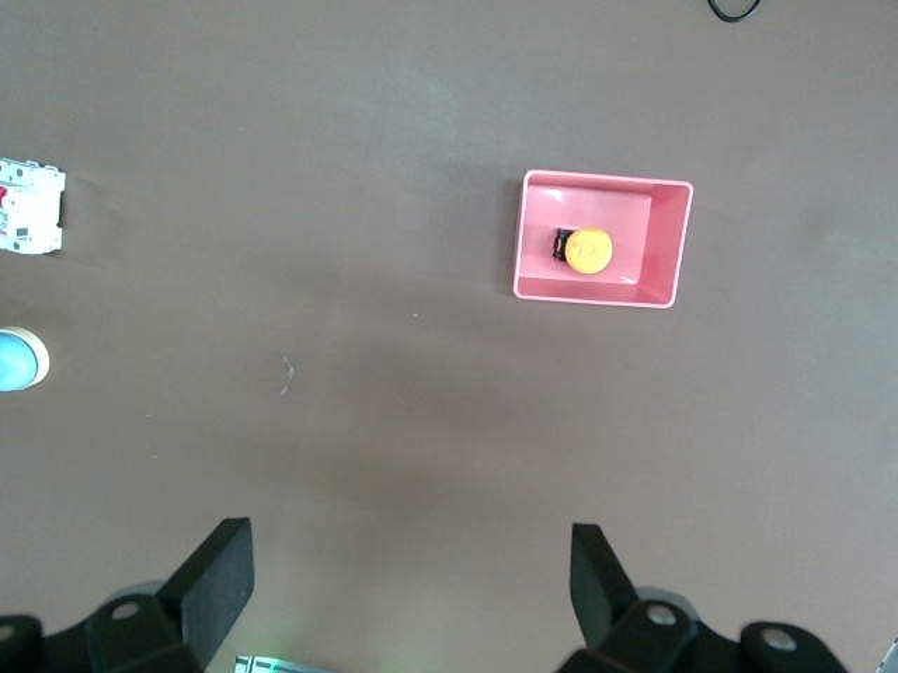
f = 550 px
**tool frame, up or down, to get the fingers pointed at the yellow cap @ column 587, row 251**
The gripper should go up.

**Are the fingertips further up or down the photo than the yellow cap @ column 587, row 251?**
In the photo, the fingertips appear further down.

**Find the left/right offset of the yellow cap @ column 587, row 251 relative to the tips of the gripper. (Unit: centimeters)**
From here, 12.6 cm to the right.

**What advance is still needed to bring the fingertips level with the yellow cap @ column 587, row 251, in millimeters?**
Roughly 302 mm.

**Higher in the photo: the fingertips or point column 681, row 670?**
In the photo, the fingertips appear higher than point column 681, row 670.

